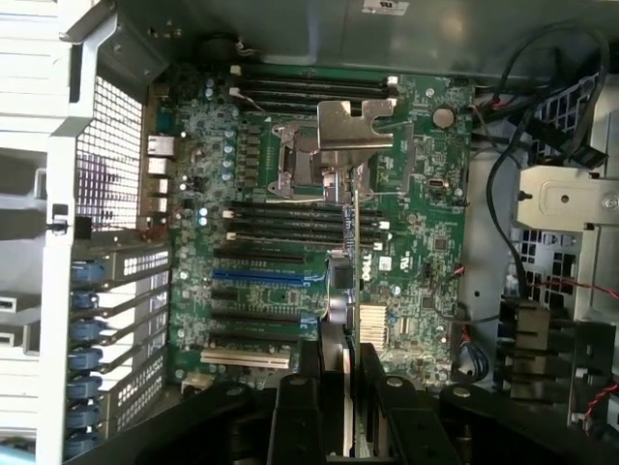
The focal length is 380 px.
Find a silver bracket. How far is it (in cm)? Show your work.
Pixel: (562, 199)
Endpoints: (566, 231), (570, 168)
Size in the image = √((570 − 566)² + (231 − 168)²) = 63 px
Actual size ≈ 4.8 cm
Distance from the camera = focal length × actual size / size in the image = 380 × 4.8 / 63 = 29.0 cm
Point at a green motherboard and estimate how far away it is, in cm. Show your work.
Pixel: (252, 246)
Endpoints: (170, 220), (462, 238)
Size in the image = √((462 − 170)² + (238 − 220)²) = 293 px
Actual size ≈ 28.7 cm
Distance from the camera = focal length × actual size / size in the image = 380 × 28.7 / 293 = 37.2 cm
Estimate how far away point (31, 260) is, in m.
0.397
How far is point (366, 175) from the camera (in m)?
0.360
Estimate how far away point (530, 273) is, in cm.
35.6
